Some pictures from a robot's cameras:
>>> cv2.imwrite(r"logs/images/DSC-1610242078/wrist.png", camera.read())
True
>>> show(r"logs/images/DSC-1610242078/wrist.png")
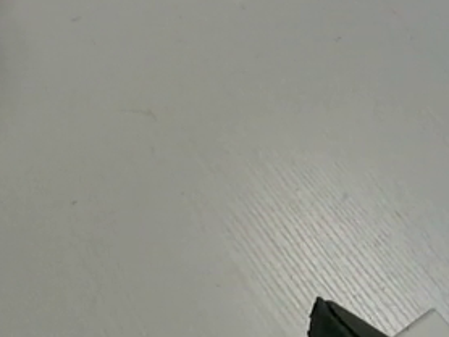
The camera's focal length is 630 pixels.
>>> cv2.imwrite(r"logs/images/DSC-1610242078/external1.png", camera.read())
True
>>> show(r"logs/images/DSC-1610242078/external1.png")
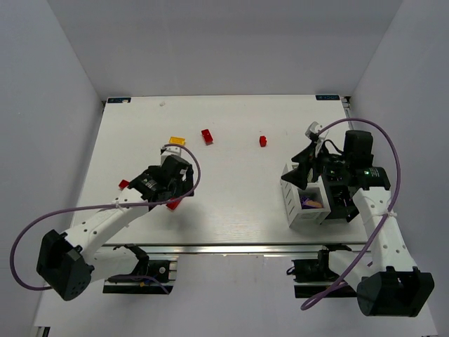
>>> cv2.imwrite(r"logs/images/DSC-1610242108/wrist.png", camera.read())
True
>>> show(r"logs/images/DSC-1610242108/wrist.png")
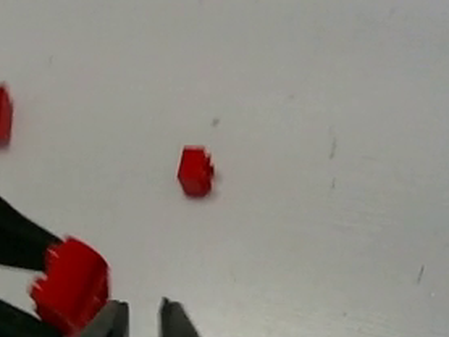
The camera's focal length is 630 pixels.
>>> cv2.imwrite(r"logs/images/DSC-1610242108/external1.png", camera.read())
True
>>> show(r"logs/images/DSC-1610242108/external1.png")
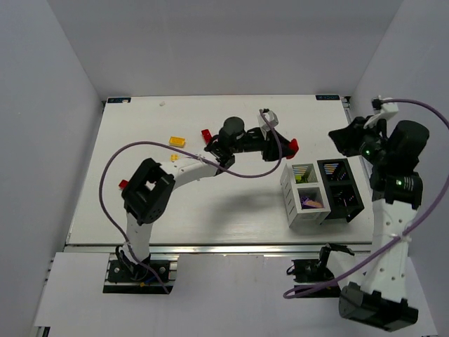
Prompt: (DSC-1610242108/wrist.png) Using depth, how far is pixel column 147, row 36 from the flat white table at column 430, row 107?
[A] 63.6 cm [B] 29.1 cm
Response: B

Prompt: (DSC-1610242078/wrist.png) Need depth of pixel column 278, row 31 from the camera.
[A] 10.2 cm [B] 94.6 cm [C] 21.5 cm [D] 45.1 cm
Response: D

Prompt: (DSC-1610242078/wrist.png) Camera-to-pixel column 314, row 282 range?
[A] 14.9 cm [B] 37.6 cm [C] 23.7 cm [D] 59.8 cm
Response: B

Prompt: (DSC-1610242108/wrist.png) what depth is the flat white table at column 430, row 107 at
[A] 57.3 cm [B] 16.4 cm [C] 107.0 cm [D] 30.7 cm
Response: A

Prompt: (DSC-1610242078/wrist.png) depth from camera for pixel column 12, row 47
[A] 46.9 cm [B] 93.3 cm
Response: A

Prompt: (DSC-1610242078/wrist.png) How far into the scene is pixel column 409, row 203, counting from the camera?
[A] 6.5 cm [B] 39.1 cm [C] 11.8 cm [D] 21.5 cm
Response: B

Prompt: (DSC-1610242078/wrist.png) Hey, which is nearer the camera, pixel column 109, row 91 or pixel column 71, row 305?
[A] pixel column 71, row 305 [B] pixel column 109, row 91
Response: A

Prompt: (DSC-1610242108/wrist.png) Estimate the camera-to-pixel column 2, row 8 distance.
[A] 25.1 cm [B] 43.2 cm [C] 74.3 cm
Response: C

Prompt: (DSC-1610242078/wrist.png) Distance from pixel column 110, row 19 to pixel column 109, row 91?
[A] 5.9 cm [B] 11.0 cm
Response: A

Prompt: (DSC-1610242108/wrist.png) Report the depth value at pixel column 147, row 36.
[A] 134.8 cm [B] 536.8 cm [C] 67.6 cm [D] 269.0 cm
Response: C

